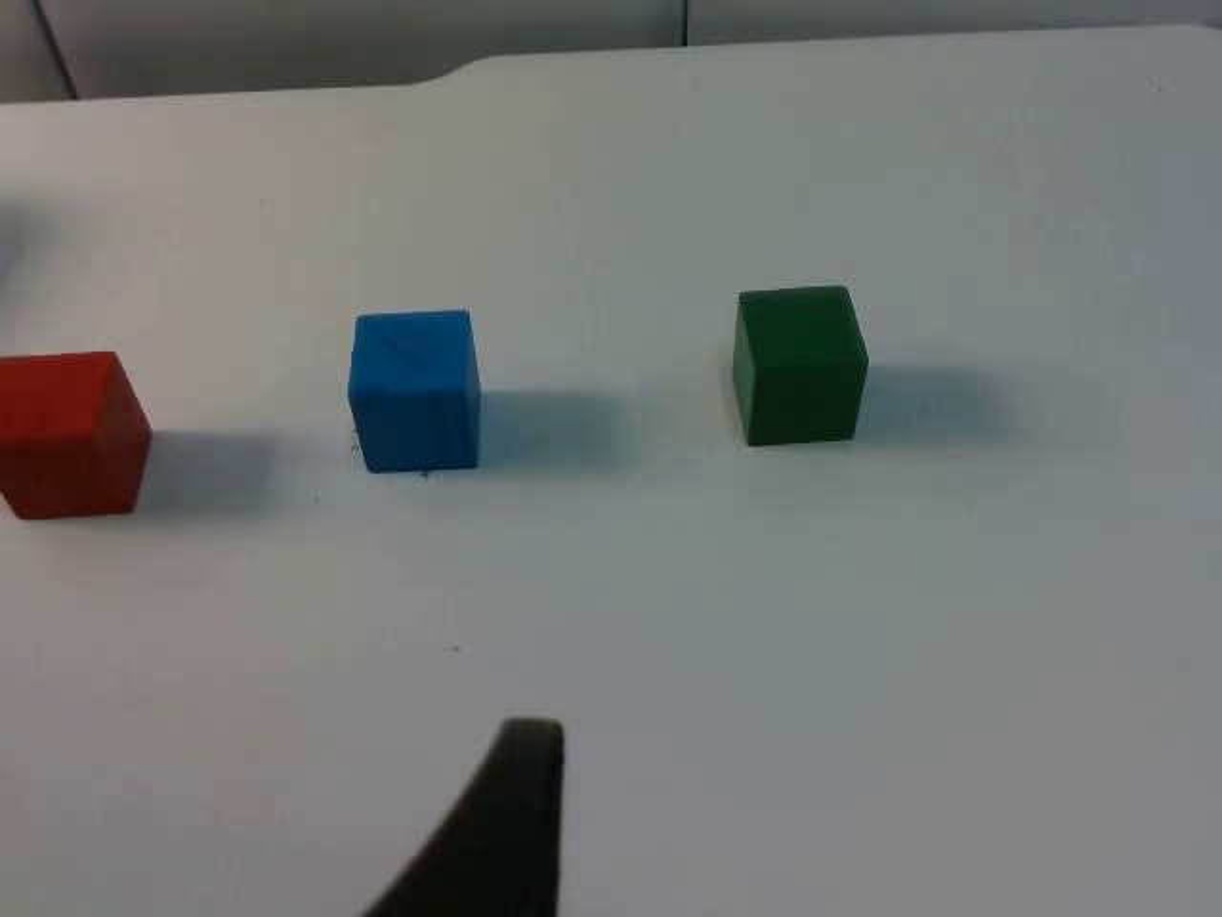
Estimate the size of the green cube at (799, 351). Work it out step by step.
Physical size: about 6.8 cm
Edges: (795, 289), (805, 442)
Size in the image = sqrt((805 - 795)^2 + (442 - 289)^2) = 153 px
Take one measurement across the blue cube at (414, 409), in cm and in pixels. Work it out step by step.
Physical size: about 6.9 cm
Edges: (410, 312), (418, 470)
Size in the image = sqrt((418 - 410)^2 + (470 - 312)^2) = 158 px
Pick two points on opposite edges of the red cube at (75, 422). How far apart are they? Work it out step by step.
Physical size: about 6.9 cm
Edges: (75, 354), (75, 516)
Size in the image = 516 - 354 = 162 px
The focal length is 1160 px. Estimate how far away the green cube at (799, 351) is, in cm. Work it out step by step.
Distance from the camera = focal length * physical size / size in the image = 1160 * 6.8 / 153 = 51.6 cm
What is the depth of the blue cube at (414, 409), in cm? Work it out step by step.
Distance from the camera = focal length * physical size / size in the image = 1160 * 6.9 / 158 = 50.7 cm
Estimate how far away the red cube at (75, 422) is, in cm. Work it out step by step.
Distance from the camera = focal length * physical size / size in the image = 1160 * 6.9 / 162 = 49.4 cm
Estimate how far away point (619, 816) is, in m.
0.409
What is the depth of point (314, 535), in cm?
49.5
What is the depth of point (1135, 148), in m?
0.665
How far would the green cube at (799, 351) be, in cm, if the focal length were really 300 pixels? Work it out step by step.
Distance from the camera = focal length * physical size / size in the image = 300 * 6.8 / 153 = 13.3 cm
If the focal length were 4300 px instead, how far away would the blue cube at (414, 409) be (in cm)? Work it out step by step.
Distance from the camera = focal length * physical size / size in the image = 4300 * 6.9 / 158 = 187.8 cm
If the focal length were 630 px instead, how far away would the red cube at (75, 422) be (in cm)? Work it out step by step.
Distance from the camera = focal length * physical size / size in the image = 630 * 6.9 / 162 = 26.8 cm
